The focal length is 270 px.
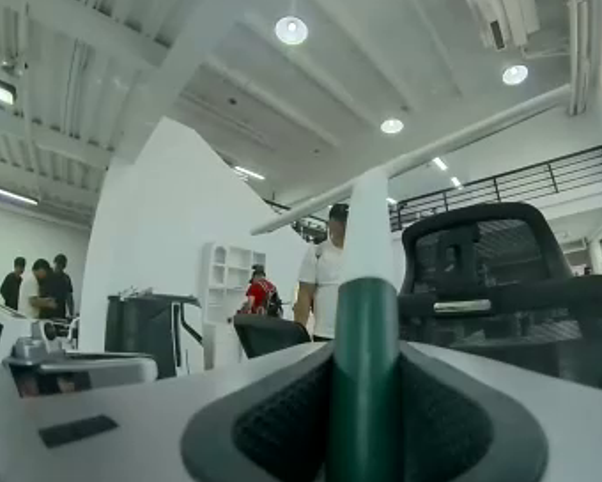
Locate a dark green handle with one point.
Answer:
[365,427]

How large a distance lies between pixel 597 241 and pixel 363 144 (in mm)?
6081

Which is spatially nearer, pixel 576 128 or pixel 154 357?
pixel 154 357

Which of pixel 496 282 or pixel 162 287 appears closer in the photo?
pixel 496 282

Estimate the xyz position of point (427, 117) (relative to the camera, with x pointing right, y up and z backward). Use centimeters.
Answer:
(280.8, 282.7, -523.4)

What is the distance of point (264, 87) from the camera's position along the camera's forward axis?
5502 millimetres

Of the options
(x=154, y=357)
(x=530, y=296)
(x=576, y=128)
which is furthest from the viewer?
(x=576, y=128)

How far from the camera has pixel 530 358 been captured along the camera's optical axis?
31.2cm

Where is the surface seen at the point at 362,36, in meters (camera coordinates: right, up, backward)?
(0.933, 3.703, -3.957)

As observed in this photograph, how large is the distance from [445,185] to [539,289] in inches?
231.10

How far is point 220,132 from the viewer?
21.038 ft

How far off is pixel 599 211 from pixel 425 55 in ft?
14.819

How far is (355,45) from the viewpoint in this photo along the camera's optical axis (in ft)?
13.700

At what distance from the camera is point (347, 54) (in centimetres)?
440.8

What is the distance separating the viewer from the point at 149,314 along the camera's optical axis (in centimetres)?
230.3

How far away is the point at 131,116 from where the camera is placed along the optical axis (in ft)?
6.889

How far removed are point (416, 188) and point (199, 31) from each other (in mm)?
5658

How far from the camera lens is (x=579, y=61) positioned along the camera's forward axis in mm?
2171
